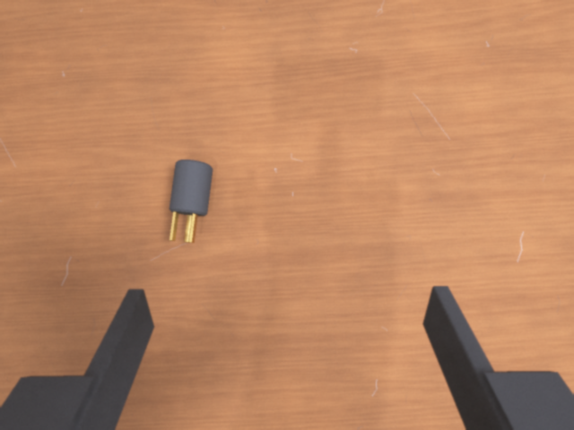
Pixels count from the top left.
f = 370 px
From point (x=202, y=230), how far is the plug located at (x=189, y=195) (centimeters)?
3.2
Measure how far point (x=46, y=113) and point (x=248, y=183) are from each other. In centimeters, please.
15.9
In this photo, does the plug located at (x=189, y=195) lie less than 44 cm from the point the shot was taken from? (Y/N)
Y
